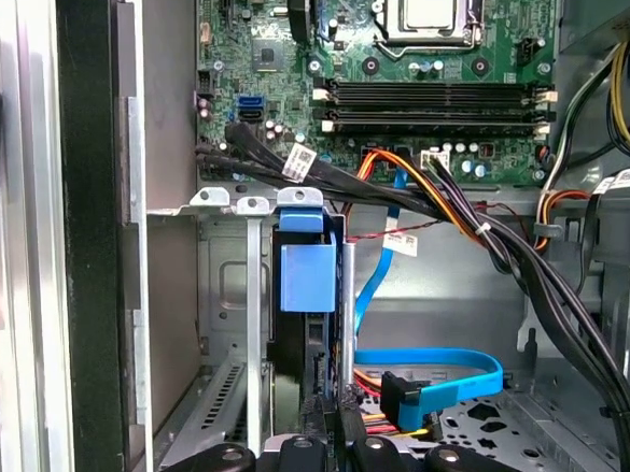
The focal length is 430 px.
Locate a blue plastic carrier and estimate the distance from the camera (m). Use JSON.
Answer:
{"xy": [308, 274], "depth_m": 0.164}

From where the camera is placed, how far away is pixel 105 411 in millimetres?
150

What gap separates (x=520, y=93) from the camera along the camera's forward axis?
29.0cm

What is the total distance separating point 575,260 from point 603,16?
14.8 centimetres

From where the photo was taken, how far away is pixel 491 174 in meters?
0.302

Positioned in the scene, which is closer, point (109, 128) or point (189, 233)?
point (109, 128)

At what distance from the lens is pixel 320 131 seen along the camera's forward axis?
0.974 ft

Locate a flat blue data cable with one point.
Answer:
[458, 390]

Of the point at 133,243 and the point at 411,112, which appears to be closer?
the point at 133,243

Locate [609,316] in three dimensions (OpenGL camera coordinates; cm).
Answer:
(20.7, -5.7, -30.1)

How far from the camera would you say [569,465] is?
0.213 meters

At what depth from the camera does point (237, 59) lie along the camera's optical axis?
0.294 meters

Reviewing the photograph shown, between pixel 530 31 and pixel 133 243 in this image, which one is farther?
pixel 530 31

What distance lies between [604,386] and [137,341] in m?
0.206

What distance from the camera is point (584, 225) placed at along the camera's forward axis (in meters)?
0.241

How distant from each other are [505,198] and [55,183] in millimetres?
335

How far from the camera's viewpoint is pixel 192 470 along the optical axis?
0.094m

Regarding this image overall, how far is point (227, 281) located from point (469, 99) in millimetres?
212

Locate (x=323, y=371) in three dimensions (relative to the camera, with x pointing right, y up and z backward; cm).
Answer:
(0.3, -5.5, -17.3)
